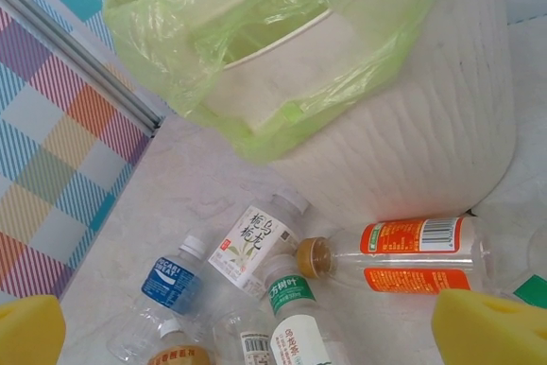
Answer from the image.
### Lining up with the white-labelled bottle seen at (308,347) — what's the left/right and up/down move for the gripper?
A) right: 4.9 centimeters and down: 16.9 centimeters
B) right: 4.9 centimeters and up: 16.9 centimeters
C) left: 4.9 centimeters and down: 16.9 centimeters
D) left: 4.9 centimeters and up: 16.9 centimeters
A

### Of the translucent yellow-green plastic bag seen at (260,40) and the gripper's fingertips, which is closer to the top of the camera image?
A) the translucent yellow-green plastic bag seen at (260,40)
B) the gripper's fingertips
A

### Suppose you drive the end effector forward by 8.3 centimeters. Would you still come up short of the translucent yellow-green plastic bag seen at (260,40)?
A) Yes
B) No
A

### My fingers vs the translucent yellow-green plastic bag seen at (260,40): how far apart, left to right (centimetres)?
Right: 0.8 centimeters.

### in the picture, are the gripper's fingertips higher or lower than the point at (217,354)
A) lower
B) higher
B

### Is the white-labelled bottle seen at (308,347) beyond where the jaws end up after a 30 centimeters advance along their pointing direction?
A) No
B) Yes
A

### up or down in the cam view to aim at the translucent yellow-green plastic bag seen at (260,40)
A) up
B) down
A

